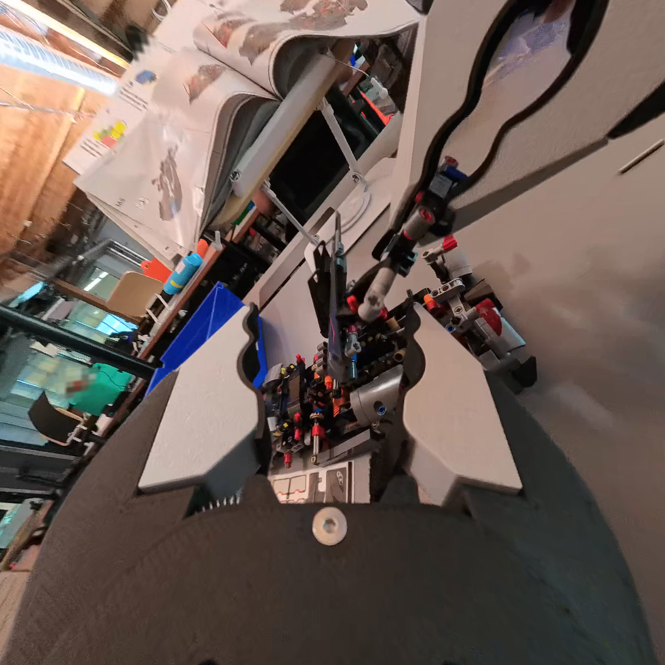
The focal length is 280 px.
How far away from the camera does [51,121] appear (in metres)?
4.118

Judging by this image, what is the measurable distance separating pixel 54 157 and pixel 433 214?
6808 millimetres

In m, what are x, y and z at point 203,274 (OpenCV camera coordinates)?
(-0.801, -0.358, 1.733)

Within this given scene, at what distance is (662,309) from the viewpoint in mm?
138

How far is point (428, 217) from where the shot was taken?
0.330 feet

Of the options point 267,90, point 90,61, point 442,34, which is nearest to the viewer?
point 442,34

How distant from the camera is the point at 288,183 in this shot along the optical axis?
1.205m

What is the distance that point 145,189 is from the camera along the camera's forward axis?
1.246 feet

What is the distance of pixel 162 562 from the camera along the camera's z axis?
0.045m

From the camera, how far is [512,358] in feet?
0.482

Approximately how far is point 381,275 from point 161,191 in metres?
0.397

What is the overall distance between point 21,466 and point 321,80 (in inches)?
65.96

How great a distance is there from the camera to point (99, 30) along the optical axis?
3.381 metres

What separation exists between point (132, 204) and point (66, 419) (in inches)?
115.19

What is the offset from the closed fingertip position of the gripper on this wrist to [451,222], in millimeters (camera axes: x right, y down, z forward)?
(45, -26, -46)

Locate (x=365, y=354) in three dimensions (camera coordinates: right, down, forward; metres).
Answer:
(0.027, 0.018, 0.229)

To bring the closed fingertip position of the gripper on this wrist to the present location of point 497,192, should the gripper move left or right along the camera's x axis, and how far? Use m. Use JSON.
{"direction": "right", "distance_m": 0.057}

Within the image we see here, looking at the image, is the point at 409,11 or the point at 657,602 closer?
the point at 657,602

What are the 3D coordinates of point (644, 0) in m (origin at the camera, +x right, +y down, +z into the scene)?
(0.070, -0.075, 0.063)

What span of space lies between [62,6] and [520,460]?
502.8 cm

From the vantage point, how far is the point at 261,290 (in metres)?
0.666

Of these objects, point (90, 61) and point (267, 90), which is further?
point (90, 61)

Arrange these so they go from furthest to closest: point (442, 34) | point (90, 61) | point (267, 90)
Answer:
point (90, 61) > point (267, 90) > point (442, 34)

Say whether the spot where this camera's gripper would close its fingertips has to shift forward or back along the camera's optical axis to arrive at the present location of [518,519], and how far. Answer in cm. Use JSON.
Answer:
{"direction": "back", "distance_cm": 9.8}

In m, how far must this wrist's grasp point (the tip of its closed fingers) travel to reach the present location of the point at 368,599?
0.123

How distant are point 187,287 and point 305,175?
3.979ft
